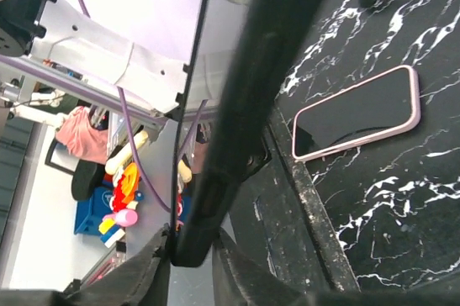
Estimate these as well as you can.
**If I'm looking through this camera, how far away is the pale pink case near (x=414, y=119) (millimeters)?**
320 mm

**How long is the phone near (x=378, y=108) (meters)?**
0.156 m

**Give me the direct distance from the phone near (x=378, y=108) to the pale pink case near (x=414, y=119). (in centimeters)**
4.6 cm

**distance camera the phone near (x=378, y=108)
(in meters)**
0.359 m

